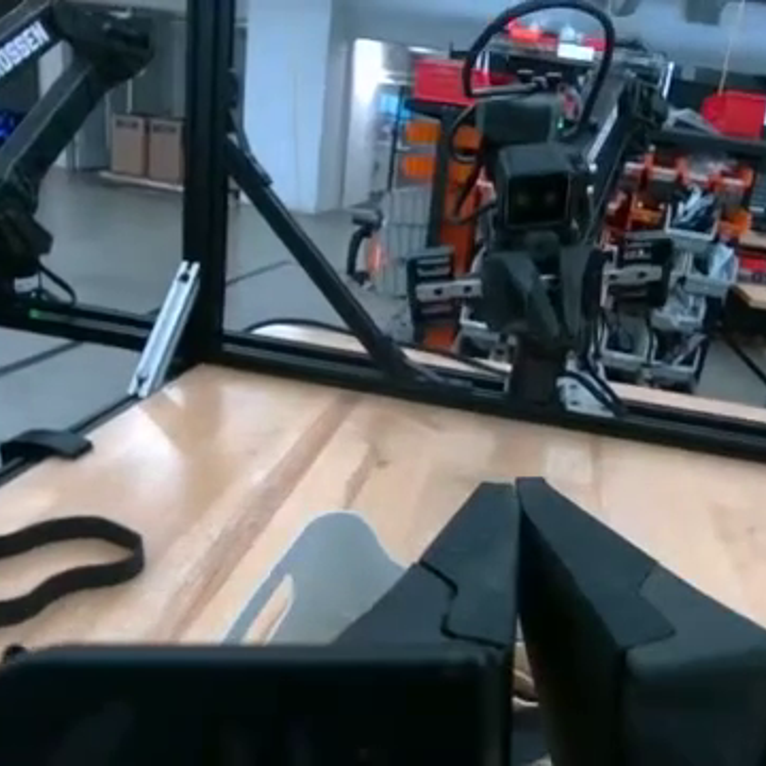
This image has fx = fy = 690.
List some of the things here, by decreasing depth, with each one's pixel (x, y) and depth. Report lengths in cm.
- cardboard box: [128, 132], 491.7 cm
- red plastic bin: [437, 79], 239.5 cm

